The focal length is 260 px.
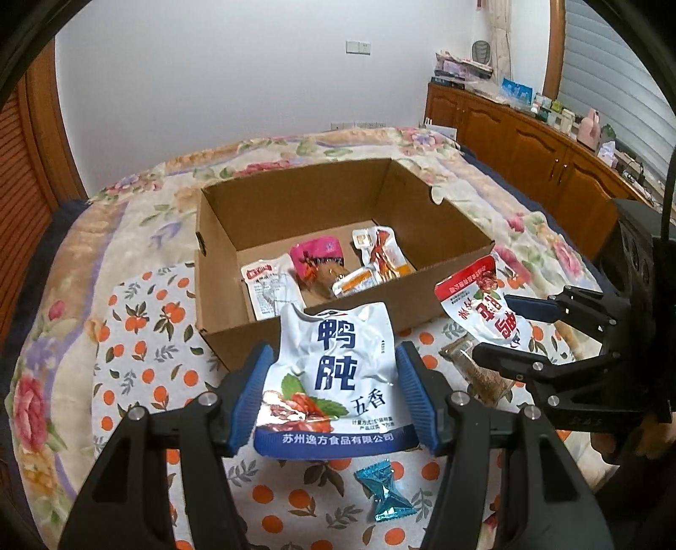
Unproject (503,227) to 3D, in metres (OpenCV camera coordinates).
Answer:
(0.401, -0.127, 0.518)

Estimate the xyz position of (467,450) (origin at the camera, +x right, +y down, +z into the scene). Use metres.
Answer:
(0.036, 0.046, 0.053)

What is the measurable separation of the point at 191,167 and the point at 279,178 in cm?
57.5

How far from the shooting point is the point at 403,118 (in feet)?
5.462

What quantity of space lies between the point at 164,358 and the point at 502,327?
0.368 m

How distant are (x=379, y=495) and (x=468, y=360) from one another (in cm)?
19.4

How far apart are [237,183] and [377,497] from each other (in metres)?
0.413

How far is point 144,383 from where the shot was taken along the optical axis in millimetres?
244

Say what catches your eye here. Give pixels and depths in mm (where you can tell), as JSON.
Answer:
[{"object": "red pouch", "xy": [482, 307], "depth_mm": 173}, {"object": "blue candy wrapper", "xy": [385, 491], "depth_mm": 175}, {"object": "brown packet", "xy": [478, 372]}, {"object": "orange-print cloth", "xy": [140, 339], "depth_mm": 286}, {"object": "cardboard box", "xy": [271, 334], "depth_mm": 197}]

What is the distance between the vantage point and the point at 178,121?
1141mm

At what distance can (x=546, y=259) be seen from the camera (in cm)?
47.0

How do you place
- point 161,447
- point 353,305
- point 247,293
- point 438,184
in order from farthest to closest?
point 438,184
point 247,293
point 353,305
point 161,447

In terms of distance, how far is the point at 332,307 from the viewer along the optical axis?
0.199 metres

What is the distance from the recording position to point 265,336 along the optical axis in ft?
0.645

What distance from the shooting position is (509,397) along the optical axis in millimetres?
254

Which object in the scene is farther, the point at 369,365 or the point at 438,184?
the point at 438,184

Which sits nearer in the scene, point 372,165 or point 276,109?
point 372,165

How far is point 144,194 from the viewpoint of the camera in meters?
0.583
